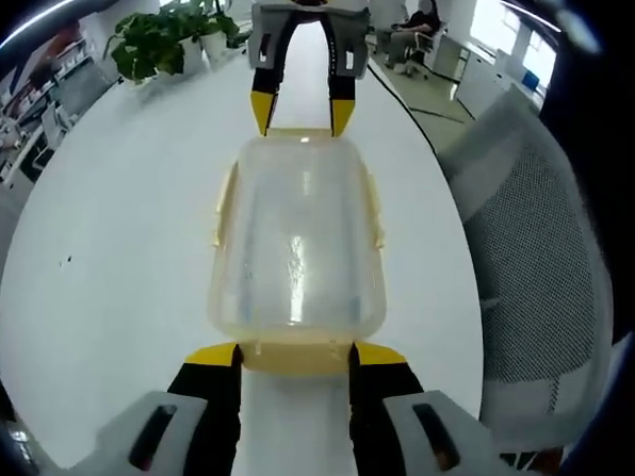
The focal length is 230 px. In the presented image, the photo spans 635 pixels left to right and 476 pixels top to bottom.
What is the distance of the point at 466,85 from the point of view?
1.785m

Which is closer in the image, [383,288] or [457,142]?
[383,288]

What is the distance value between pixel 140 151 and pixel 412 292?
480 mm

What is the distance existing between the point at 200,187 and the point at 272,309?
18.9cm

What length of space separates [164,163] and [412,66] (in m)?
3.132

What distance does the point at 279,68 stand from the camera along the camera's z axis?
6.29 inches

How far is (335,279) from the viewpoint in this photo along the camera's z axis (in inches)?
7.24

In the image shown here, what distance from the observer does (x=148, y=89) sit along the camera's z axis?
439mm

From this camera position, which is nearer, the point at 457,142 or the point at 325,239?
the point at 325,239

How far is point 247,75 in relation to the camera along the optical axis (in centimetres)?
41.6

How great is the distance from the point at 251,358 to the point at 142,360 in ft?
0.572

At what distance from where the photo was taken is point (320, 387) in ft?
0.551

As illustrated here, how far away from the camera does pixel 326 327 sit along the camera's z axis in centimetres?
16.4

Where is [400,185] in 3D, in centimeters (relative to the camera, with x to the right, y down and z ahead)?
(10.7, -6.7, 27.2)

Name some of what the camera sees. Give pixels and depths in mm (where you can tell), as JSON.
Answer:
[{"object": "clear container", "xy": [296, 247]}, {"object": "white table", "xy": [120, 215], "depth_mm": 236}]

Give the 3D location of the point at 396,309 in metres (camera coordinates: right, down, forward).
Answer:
(0.078, 0.069, 0.203)

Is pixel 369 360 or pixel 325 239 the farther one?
pixel 325 239

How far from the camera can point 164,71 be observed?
383 mm
